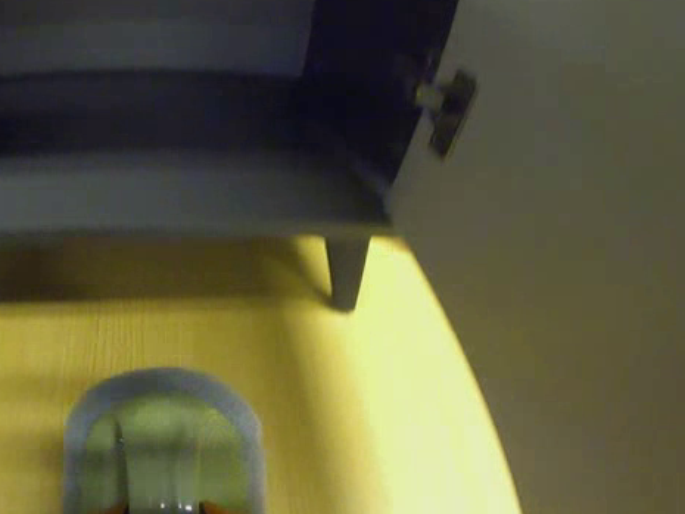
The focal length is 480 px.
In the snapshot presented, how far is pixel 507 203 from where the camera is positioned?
0.21 meters

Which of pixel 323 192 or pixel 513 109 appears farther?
pixel 323 192

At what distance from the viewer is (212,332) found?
13.08 inches

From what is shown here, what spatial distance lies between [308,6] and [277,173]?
0.22 m

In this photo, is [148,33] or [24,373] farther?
[148,33]

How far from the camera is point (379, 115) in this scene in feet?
1.03

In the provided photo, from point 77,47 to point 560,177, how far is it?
417 millimetres

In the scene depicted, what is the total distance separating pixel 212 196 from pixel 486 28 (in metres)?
0.20

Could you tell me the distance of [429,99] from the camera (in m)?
0.26

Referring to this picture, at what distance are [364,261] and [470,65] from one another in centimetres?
18.5

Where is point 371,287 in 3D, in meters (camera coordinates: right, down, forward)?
(0.025, 0.029, 0.409)

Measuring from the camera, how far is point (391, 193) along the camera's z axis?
0.30 m

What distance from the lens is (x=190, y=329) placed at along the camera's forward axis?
329 millimetres

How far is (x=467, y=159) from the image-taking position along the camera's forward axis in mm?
236

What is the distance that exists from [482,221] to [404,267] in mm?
214

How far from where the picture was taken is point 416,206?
0.28 meters

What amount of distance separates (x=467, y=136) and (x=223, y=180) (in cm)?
15.8

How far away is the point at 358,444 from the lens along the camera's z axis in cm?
29.9

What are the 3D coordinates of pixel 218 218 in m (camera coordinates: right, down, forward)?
(-0.071, -0.026, 0.276)

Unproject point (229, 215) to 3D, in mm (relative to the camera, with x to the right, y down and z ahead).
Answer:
(-66, -28, 280)
